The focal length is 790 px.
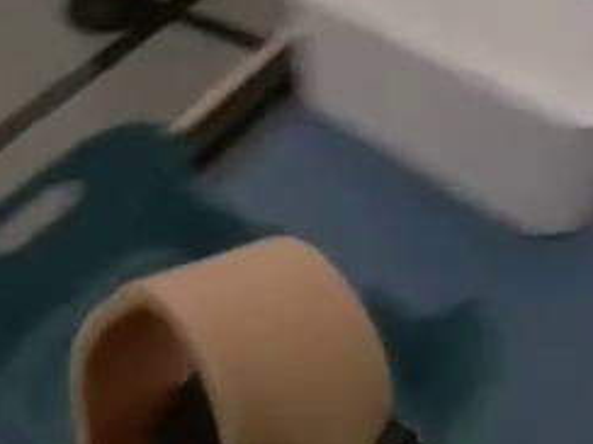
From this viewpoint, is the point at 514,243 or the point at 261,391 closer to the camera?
the point at 261,391

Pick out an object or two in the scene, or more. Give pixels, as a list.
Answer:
- wide tan rubber band (236, 370)

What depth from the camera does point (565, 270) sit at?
0.398 metres

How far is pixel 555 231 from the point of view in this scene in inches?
16.16

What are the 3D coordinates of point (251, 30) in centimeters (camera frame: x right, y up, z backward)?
(-12.1, 48.8, -202.2)

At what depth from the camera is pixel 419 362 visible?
333 millimetres

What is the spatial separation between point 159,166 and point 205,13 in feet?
5.893

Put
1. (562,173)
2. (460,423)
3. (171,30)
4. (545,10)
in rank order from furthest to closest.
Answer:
(171,30)
(545,10)
(562,173)
(460,423)

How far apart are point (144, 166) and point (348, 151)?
0.444 ft

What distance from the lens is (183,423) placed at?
7.7 cm

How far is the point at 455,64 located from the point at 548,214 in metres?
0.088

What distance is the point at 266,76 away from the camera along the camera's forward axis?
1.588ft

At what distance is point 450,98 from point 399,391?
14.1 cm

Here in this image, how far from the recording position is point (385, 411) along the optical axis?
0.084 m

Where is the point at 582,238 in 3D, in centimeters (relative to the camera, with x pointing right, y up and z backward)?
(14.0, -0.9, -41.3)

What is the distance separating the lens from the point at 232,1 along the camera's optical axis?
83.03 inches

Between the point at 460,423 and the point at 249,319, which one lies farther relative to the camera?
the point at 460,423

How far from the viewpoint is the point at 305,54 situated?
45.3cm
